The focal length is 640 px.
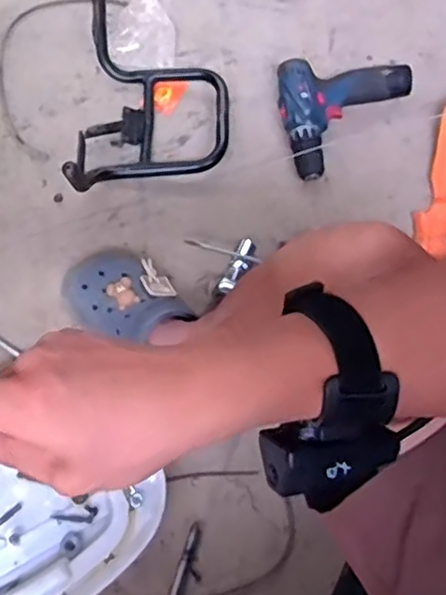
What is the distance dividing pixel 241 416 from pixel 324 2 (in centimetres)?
90.6

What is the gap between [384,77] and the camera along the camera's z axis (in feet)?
3.027

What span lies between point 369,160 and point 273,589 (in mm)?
576

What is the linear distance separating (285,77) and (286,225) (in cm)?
21.8

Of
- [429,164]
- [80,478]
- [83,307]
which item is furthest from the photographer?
[429,164]

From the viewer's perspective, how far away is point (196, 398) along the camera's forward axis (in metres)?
0.290

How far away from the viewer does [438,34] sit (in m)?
1.017

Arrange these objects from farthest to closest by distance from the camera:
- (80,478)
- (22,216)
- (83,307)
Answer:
1. (22,216)
2. (83,307)
3. (80,478)

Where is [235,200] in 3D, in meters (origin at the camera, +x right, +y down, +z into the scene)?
(0.014, -0.140, 0.911)

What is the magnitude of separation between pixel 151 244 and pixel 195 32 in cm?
35.8

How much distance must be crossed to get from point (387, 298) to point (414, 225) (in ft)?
2.032

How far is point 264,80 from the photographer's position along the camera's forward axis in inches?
37.93

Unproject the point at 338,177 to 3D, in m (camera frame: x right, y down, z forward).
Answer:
(0.160, -0.173, 0.924)

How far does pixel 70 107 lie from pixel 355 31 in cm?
46.0

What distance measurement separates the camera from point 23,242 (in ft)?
2.774

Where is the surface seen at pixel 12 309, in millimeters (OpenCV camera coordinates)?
(-278, 15, 816)

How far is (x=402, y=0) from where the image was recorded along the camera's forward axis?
1.048 m

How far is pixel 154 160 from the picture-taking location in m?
0.898

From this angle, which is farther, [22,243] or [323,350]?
[22,243]

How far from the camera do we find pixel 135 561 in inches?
29.26

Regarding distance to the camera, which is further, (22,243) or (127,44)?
(127,44)

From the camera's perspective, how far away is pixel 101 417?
11.11 inches

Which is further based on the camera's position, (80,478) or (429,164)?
(429,164)
